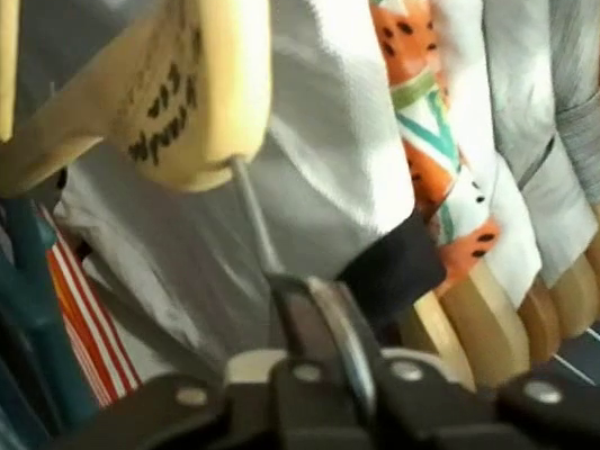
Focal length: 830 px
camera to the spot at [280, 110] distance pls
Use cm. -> 38.6 cm
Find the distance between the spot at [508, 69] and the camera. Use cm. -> 38.7 cm
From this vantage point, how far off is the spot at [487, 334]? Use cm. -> 42.5 cm
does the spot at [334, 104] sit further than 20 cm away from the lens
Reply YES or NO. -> YES
